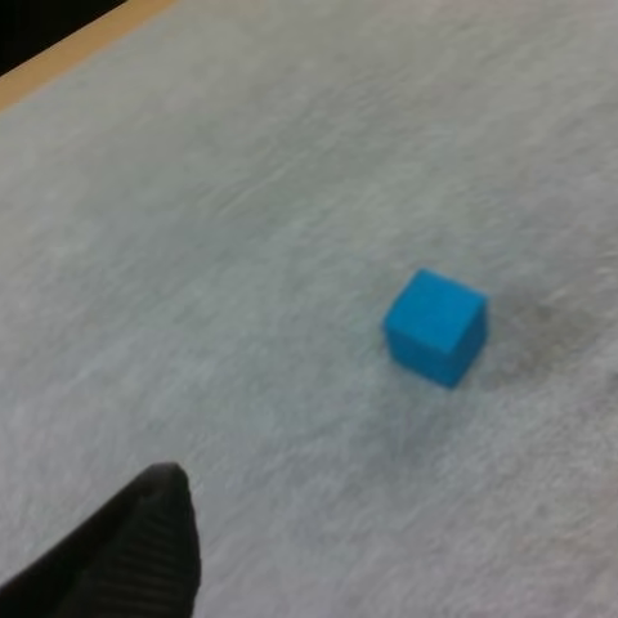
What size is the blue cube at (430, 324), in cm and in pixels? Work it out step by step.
Physical span ≈ 4.8 cm
Edges: (393, 305), (480, 349)
Apparent span = √((480 − 393)² + (349 − 305)²) = 97 px
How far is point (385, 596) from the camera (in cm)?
32.6
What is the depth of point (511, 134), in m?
0.44
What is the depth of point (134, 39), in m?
0.53
